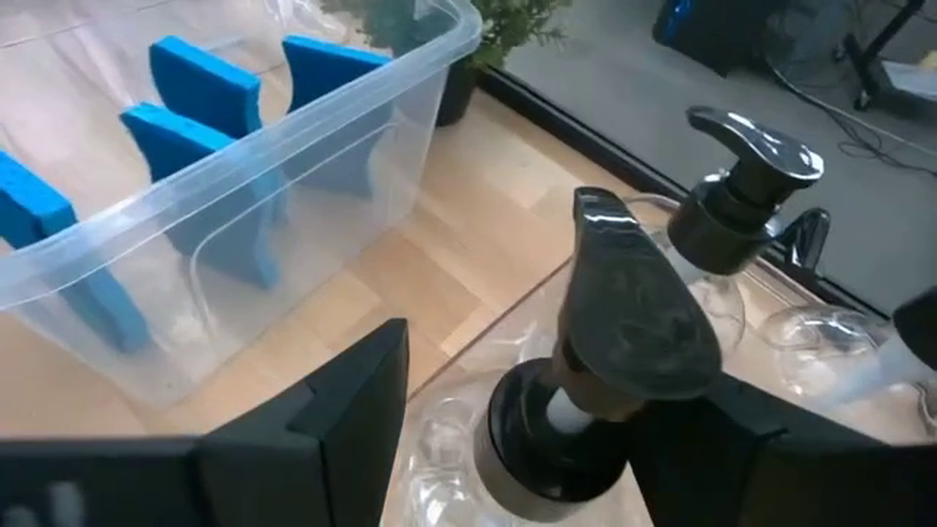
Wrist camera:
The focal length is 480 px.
Where is the black collar seen at (x=545, y=429) left-right relative to the gripper fingers, and how far? I need it in meters. Answer in JSON. Positive means right.
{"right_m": 0.005}
In the end effector's frame, where vertically is the black collar seen at (x=545, y=429) compared with the gripper's line of pointing? I need it in meters. Answer in JSON. Use signs: + is down.
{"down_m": 0.007}
